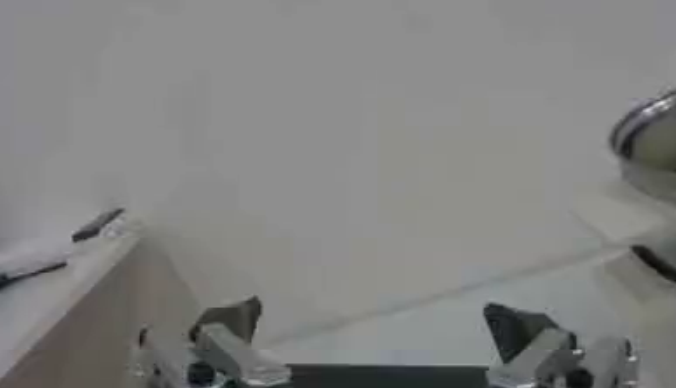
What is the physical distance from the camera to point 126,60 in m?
0.703

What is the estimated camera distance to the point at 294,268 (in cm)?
76.4

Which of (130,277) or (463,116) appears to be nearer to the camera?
(463,116)

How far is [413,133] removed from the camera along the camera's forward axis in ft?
2.306

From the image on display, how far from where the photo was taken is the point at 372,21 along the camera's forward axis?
670 mm

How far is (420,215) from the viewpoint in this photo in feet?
2.399

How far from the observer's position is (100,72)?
70.9 cm

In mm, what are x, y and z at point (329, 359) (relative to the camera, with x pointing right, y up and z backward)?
(-10, -200, -709)

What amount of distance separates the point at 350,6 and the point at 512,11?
18.9 centimetres

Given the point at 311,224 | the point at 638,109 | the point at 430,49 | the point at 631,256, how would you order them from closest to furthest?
the point at 631,256
the point at 638,109
the point at 430,49
the point at 311,224

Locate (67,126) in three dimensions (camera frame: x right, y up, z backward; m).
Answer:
(-0.344, 0.086, -0.731)

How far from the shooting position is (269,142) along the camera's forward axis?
0.719 m

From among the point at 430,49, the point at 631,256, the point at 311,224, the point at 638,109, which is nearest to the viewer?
the point at 631,256

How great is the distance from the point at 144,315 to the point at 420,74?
0.491 metres

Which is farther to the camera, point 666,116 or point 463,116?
point 463,116

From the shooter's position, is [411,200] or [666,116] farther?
[411,200]

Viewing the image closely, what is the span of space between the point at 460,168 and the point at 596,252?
203mm

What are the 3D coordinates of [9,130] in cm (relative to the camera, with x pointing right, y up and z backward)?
(-42.0, 8.2, -73.7)

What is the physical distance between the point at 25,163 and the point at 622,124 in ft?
2.290

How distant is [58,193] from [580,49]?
0.677m

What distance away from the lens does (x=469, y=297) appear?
0.726 m

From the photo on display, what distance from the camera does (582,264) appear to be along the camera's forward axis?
71.1cm
